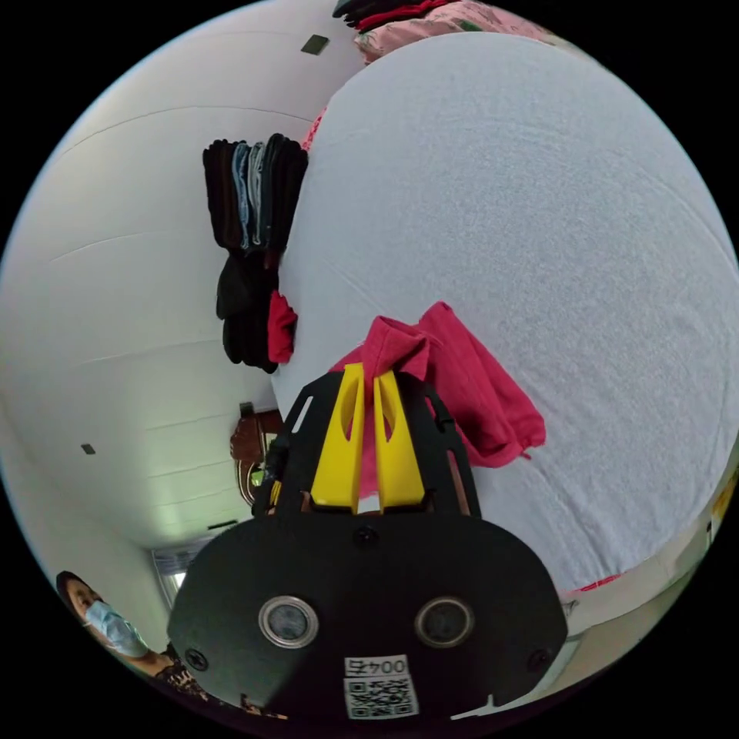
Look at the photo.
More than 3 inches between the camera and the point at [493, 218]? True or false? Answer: True.
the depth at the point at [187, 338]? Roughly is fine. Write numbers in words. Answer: Thirty-six inches.
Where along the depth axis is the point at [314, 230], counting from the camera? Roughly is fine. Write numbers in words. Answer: Nineteen inches.
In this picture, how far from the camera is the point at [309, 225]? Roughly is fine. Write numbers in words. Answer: Twenty inches.
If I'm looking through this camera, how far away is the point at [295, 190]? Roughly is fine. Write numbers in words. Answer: Twenty-one inches.
